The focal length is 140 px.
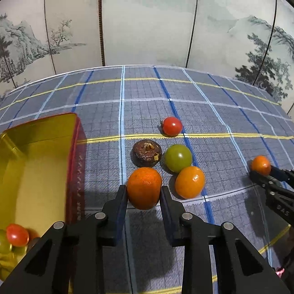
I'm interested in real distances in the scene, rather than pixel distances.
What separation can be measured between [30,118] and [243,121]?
0.513m

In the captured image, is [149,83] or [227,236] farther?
[149,83]

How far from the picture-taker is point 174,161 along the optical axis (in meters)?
0.162

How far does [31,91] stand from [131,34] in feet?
1.844

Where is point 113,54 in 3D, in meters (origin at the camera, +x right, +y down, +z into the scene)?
(-0.180, -0.524, 0.646)

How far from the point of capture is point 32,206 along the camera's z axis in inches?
5.09

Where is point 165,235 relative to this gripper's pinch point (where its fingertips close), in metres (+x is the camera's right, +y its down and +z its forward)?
(0.025, 0.058, 0.003)

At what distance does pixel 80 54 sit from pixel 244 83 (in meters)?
0.930

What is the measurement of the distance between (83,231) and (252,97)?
1.934 feet

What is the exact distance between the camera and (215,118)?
267mm

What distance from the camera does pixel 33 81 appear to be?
78.7 centimetres

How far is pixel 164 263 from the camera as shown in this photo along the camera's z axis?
111 mm

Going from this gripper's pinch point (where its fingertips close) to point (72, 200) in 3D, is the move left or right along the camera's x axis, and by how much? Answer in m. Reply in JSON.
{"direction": "left", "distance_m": 0.067}

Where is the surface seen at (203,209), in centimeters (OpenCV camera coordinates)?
(7.1, 7.7, 15.1)

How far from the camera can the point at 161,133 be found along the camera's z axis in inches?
8.89

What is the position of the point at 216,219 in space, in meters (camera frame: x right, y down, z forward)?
(0.089, 0.090, 0.143)

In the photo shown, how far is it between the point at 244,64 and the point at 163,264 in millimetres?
1014

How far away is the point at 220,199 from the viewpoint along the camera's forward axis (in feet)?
0.524

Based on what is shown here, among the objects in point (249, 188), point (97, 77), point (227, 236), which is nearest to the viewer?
point (227, 236)

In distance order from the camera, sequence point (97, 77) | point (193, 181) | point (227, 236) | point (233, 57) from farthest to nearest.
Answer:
point (233, 57), point (97, 77), point (193, 181), point (227, 236)

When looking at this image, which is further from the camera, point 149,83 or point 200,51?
point 200,51

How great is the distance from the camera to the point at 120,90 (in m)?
0.305

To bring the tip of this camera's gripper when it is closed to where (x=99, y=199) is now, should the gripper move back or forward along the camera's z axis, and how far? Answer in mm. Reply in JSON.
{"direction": "forward", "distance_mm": 24}

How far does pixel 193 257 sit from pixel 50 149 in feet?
0.773

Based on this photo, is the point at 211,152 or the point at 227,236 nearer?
the point at 227,236

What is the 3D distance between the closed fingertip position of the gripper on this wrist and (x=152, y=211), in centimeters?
4.1

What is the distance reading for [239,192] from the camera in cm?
16.6
